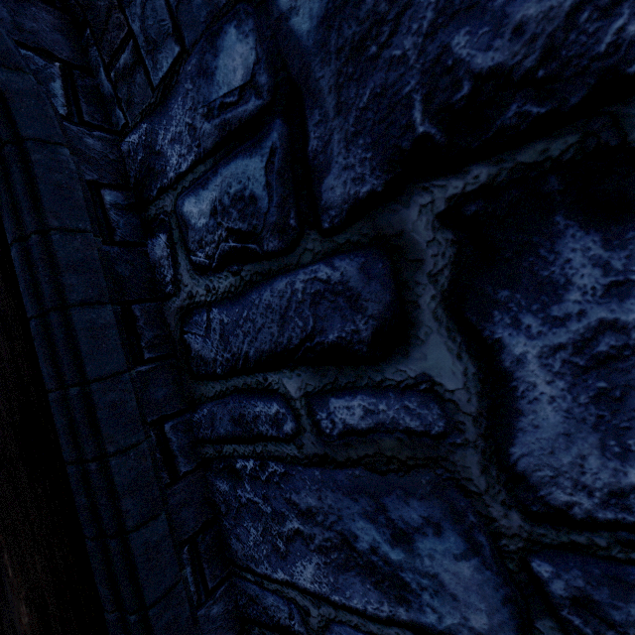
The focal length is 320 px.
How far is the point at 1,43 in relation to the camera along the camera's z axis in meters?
0.74

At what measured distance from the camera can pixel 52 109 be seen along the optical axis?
2.61ft

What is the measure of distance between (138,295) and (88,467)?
49 cm

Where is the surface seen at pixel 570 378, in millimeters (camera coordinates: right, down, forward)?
(365, 88, 458)

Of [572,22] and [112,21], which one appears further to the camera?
[112,21]

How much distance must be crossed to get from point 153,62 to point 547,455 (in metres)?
1.28

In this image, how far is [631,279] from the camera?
41 centimetres

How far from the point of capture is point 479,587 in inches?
22.8

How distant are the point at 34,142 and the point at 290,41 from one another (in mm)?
638

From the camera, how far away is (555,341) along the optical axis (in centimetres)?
46

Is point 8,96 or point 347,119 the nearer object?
point 347,119

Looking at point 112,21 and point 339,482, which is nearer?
point 339,482

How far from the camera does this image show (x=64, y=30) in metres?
0.98

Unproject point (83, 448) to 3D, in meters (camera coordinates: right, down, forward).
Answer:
(-0.55, 0.31, 0.75)

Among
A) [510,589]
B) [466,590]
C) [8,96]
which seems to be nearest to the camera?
[510,589]

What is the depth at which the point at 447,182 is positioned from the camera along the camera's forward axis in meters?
0.51

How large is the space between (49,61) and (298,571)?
1.62 meters

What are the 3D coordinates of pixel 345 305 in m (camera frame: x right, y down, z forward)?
(0.06, -0.03, 0.65)

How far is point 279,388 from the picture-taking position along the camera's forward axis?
797 millimetres

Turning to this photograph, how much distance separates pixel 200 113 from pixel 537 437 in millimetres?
1005

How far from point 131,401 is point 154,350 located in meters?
0.23

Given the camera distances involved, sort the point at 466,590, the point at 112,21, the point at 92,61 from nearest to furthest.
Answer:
the point at 466,590, the point at 112,21, the point at 92,61

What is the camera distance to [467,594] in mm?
594
